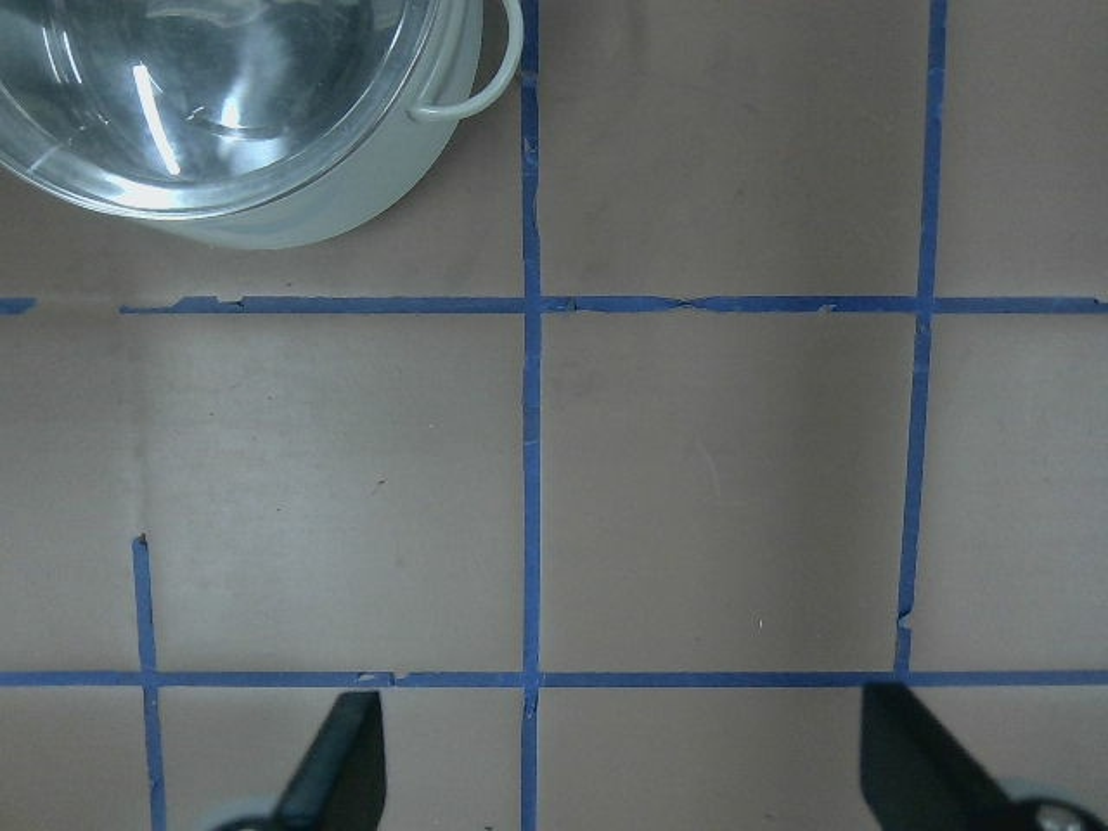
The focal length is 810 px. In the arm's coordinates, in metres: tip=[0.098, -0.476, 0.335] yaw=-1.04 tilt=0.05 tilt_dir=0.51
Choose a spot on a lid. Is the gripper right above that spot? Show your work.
Lid: at (148, 108)
Where the gripper would land: (578, 473)
Offset right in the image ≈ -0.220 m
Offset up in the image ≈ 0.204 m
Image right, in the arm's axes = (cos(yaw), sin(yaw)) = (cos(-1.04), sin(-1.04)) = (0.506, -0.862)
Image up, in the arm's axes = (-sin(yaw), cos(yaw)) = (0.862, 0.506)
Move = offset right × image right + offset up × image up = -0.220 × (0.506, -0.862) + 0.204 × (0.862, 0.506) = (0.065, 0.293) m
New position = tip + move = (0.098, -0.476) + (0.065, 0.293) = (0.163, -0.183) m
Distance to move = √(0.065² + 0.293²) = 0.300 m
Lined up (within 0.02 m)? 0.300 ≥ 0.02, so no
